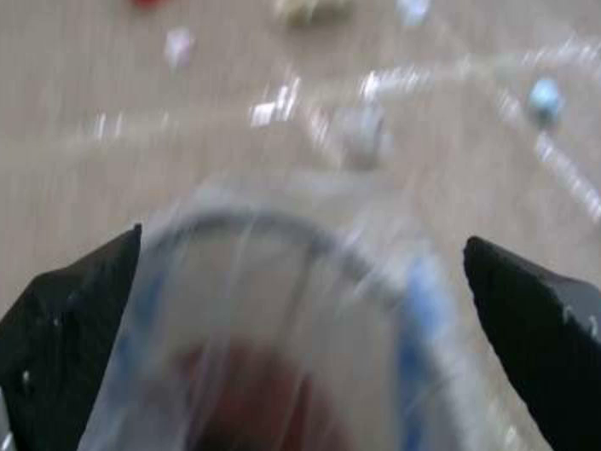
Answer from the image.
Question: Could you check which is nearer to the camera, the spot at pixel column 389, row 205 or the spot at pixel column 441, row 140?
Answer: the spot at pixel column 389, row 205

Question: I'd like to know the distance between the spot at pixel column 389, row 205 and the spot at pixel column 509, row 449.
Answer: 31.3 cm

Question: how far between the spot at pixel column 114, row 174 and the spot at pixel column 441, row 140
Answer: 60.3 cm

